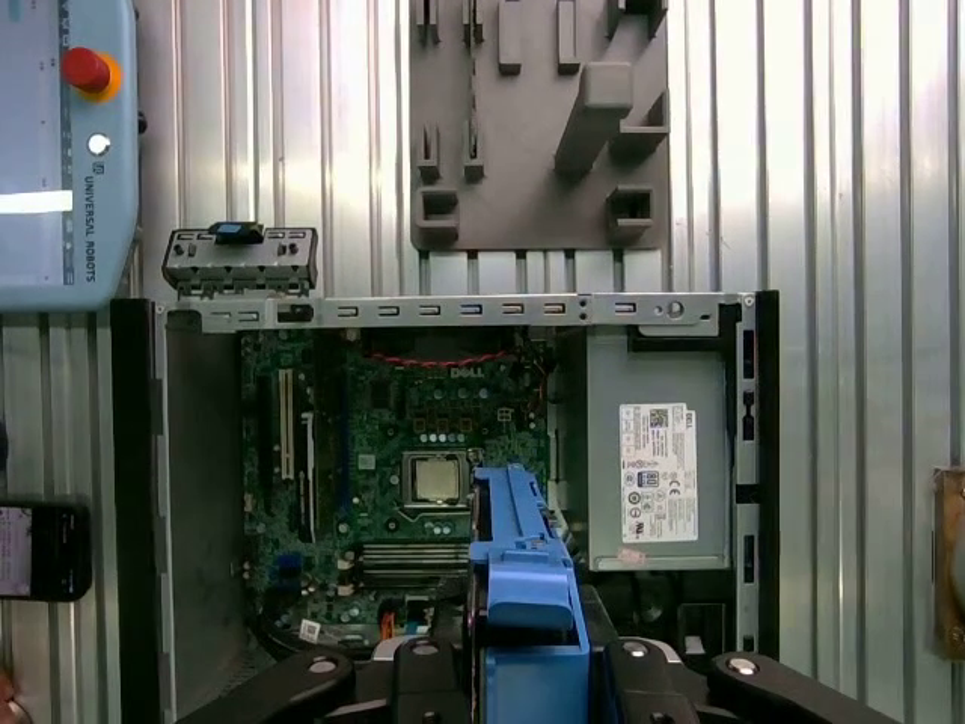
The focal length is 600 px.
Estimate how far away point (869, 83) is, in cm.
48.7
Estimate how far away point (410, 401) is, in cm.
47.2
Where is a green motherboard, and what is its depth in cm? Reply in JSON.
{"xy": [370, 426], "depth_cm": 47.3}
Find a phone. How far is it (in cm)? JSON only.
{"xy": [45, 536], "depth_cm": 47.8}
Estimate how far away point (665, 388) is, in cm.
33.1
